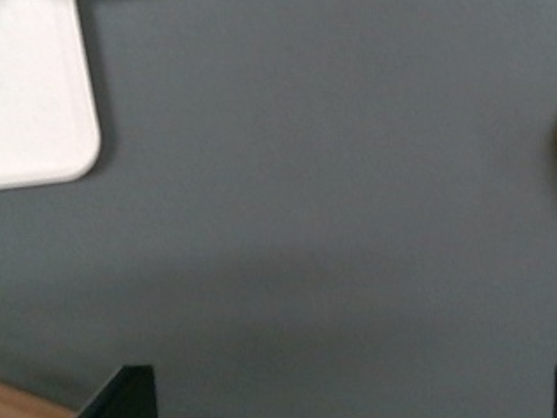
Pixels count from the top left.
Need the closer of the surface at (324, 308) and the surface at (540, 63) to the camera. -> the surface at (540, 63)
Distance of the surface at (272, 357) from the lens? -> approx. 57.8 centimetres
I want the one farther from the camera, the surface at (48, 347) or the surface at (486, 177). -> the surface at (48, 347)
